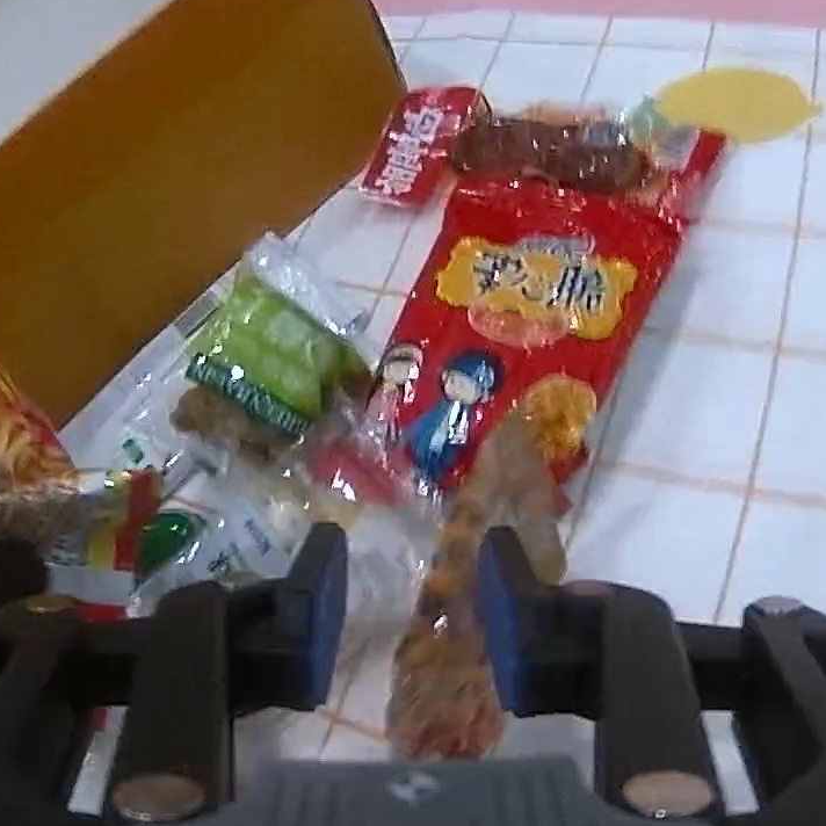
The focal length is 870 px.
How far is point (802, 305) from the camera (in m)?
0.268
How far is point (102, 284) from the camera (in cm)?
31.0
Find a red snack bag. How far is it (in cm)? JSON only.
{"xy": [406, 167], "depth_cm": 34.4}
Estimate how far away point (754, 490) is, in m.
0.241
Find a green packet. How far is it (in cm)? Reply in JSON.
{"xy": [277, 346], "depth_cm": 27.1}
